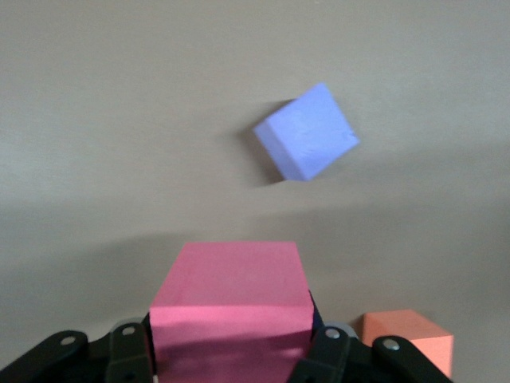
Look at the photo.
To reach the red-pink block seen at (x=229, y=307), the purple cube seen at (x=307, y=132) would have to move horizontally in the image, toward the left.
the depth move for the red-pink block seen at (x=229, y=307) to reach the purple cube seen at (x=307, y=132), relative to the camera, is farther
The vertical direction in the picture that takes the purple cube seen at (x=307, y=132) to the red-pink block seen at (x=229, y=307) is down.
